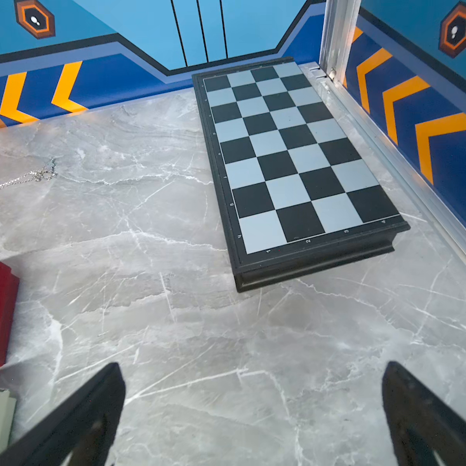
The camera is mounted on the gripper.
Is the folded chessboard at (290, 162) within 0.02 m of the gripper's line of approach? No
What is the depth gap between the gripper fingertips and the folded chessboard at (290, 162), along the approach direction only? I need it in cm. 21.5
